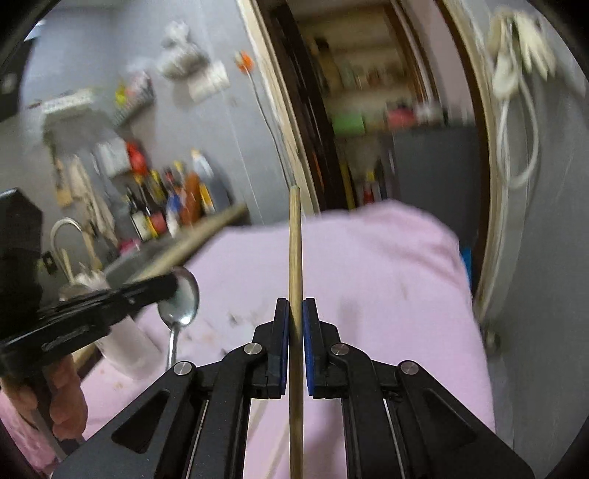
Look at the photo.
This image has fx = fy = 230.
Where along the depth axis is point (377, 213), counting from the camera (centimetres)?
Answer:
Roughly 36.9 centimetres.
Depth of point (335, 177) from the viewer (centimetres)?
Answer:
It's 152.5 centimetres away.
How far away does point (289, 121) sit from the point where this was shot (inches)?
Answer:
It's roughly 26.1 inches from the lens.
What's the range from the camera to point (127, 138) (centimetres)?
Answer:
Around 81.4 centimetres.
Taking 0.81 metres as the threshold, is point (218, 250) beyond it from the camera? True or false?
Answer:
false
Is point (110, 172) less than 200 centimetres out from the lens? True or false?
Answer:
true
